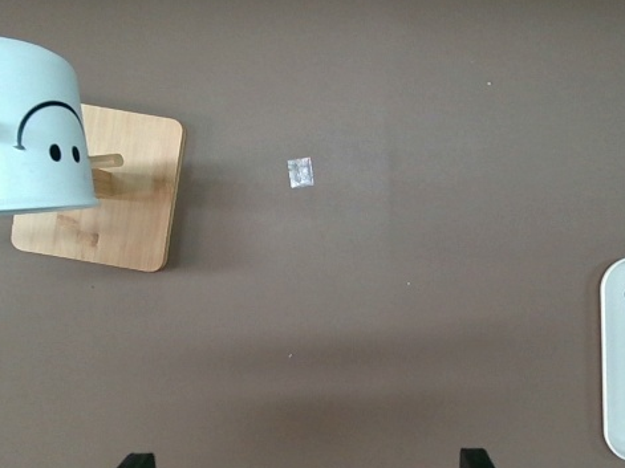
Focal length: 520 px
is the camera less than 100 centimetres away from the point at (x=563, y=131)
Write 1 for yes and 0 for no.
1
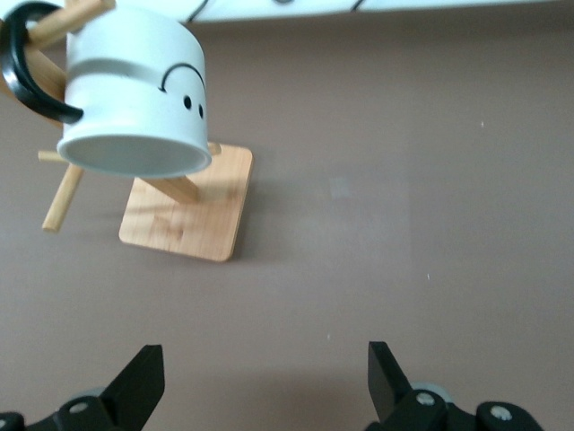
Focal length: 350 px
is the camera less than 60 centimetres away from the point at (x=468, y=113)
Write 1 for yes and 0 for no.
1
